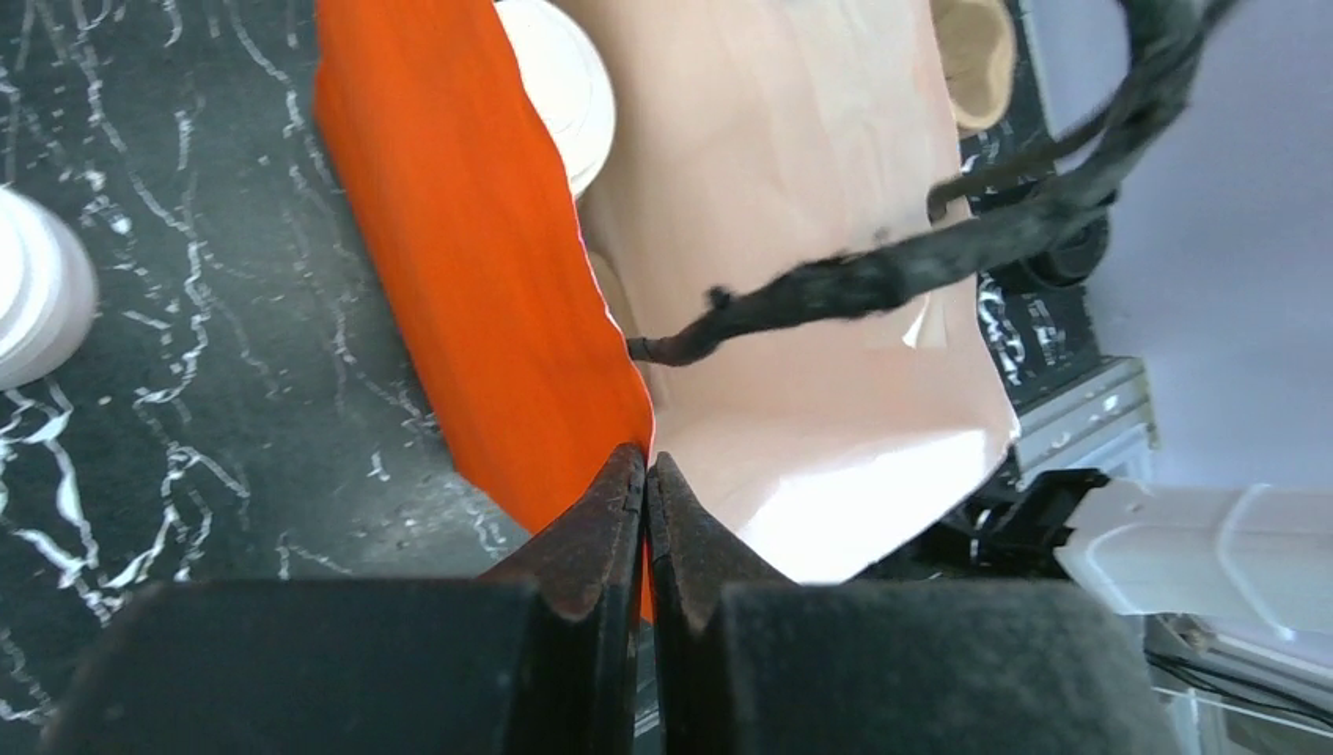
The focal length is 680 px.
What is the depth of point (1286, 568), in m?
0.294
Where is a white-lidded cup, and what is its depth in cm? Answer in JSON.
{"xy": [47, 279], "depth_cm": 27.4}
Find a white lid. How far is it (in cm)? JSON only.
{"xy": [566, 82], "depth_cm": 28.4}
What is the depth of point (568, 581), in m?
0.079
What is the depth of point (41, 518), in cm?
30.4
